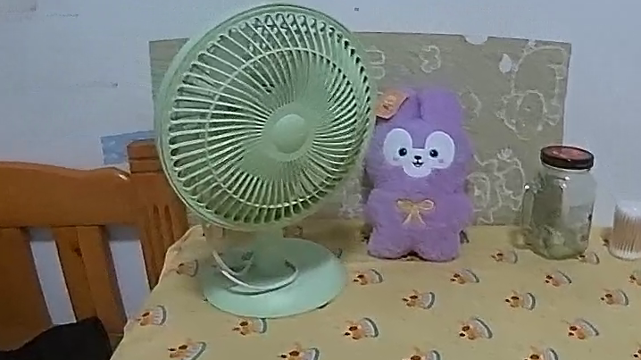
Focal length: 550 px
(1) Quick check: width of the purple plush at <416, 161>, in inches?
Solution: 4.9 inches
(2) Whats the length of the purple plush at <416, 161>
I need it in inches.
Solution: 8.6 inches
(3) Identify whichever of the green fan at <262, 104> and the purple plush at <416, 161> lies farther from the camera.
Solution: The purple plush
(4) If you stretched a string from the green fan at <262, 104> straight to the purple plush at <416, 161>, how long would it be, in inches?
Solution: 10.7 inches
